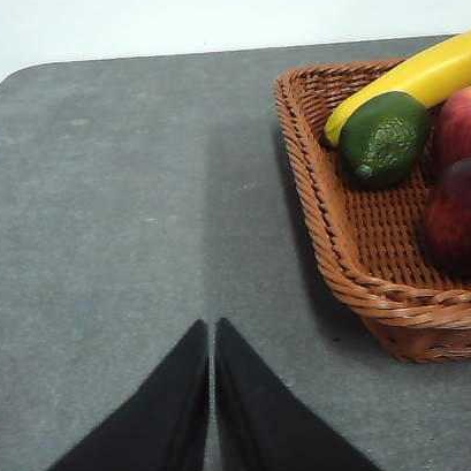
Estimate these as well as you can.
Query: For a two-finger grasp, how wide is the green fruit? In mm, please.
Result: Around 52 millimetres.
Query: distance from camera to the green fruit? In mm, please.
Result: Around 338 millimetres.
